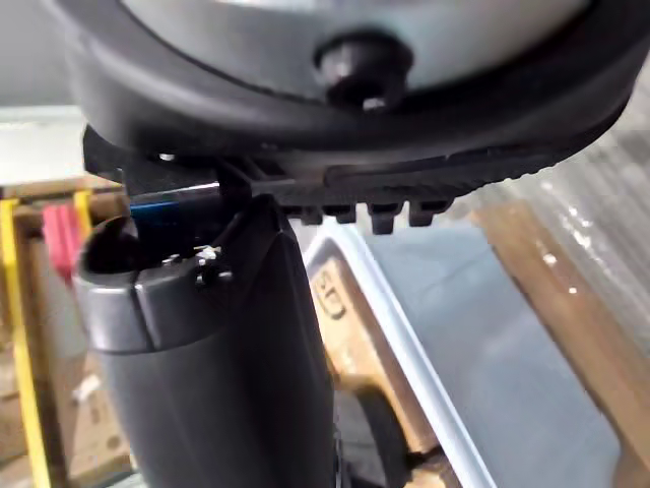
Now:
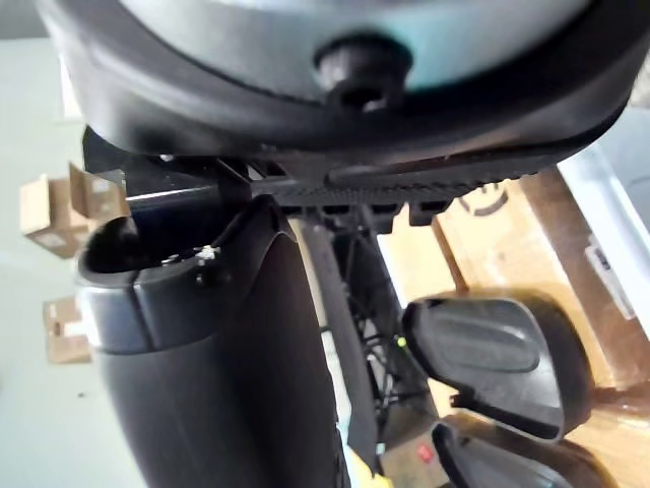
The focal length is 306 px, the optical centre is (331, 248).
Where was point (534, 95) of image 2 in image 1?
on the gripper
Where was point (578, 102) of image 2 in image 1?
on the gripper
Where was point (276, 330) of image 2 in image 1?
on the gripper
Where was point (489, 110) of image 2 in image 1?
on the gripper
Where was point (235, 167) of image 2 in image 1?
on the gripper
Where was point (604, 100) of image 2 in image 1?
on the gripper
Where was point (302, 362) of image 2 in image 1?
on the gripper
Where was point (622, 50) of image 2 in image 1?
on the gripper
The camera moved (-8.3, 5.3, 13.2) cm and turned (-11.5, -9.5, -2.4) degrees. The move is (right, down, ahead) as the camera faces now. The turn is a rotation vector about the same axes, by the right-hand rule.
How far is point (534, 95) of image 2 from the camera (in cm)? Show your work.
Same point in image 1: it moves with the camera, so can't triangulate
Depth by eye ≈ 5.3 cm
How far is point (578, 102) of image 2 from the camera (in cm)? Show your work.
Same point in image 1: it moves with the camera, so can't triangulate
Depth by eye ≈ 5.5 cm
